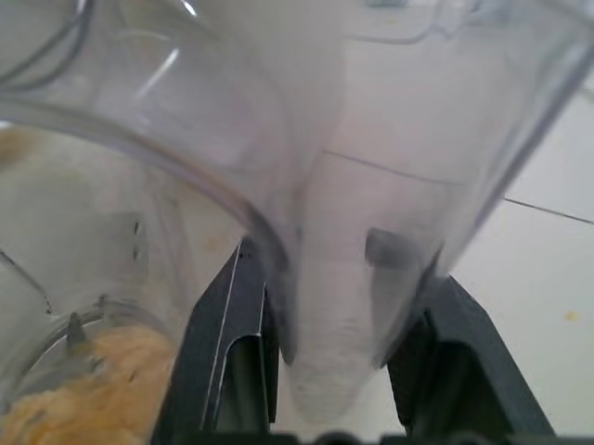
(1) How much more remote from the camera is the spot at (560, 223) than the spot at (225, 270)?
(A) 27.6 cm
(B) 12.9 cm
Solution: (B)
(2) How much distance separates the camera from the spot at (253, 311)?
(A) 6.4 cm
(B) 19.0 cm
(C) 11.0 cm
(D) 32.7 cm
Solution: (A)
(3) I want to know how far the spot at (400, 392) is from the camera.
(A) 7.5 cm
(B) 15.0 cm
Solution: (A)
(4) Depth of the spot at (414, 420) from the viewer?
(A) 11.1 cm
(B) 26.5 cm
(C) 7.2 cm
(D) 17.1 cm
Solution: (C)
